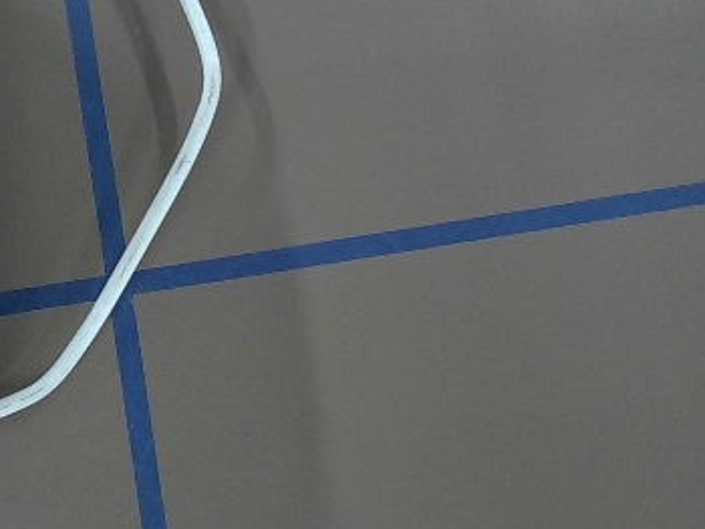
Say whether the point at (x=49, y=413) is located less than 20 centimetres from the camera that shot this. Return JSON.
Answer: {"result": false}
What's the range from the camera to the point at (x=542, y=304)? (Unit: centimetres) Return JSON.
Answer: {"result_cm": 41.6}
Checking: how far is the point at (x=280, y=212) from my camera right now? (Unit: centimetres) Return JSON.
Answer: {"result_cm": 40.2}
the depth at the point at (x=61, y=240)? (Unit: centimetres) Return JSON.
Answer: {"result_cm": 38.6}
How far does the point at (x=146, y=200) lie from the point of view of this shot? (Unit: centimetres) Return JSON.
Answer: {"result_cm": 39.3}
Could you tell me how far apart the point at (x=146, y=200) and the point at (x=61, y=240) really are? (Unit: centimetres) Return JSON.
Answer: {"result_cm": 3.9}
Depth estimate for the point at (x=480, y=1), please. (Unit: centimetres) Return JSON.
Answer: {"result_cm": 42.6}
